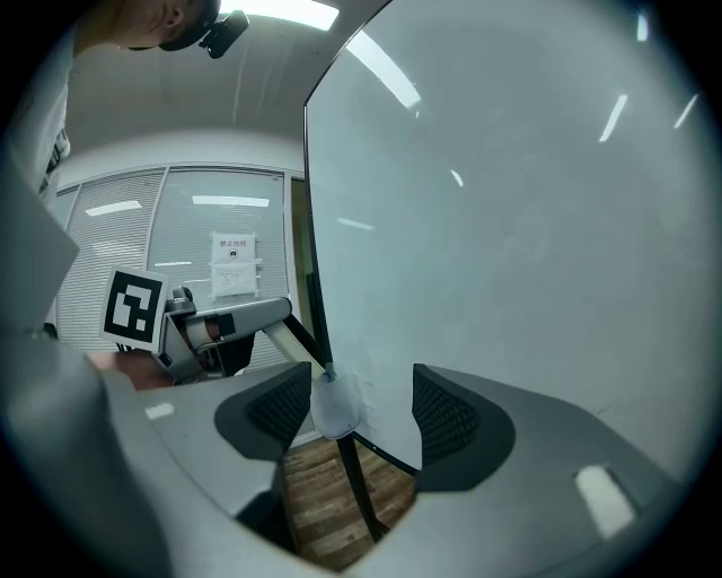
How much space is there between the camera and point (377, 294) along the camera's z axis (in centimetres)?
20.0

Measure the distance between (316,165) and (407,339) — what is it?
14.31 inches

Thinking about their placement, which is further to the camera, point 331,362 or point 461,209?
point 331,362

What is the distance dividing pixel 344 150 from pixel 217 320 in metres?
0.287

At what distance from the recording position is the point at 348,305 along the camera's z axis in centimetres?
24.8

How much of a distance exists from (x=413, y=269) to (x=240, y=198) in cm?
156.4

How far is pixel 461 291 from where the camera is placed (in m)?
0.125

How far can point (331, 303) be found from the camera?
0.930 feet

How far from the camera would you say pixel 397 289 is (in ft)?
0.578

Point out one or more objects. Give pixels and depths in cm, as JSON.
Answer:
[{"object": "box", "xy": [334, 406], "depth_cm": 20.7}]

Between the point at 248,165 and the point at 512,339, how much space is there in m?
1.860

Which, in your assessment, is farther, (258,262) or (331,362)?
(258,262)

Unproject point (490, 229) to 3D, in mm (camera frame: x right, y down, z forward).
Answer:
(94, -42, 104)

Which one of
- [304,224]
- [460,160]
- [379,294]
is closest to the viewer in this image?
[460,160]

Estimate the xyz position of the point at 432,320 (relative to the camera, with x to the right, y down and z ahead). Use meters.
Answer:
(0.065, 0.031, 0.147)

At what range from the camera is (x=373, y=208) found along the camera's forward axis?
0.193 m

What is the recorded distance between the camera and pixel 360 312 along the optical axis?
0.741 ft

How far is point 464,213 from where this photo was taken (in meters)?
0.117
